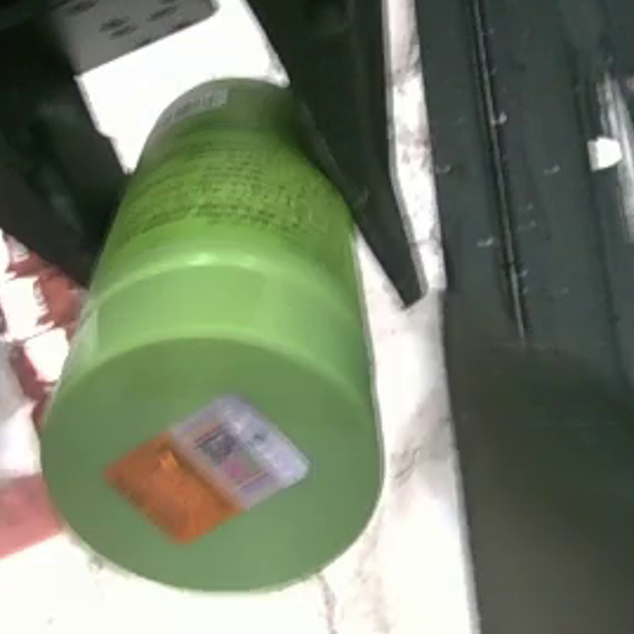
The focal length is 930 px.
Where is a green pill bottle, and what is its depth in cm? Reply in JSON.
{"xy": [210, 434], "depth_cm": 12.8}
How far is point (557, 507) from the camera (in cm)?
8.7
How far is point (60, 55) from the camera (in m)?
0.20
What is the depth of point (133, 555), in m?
0.14
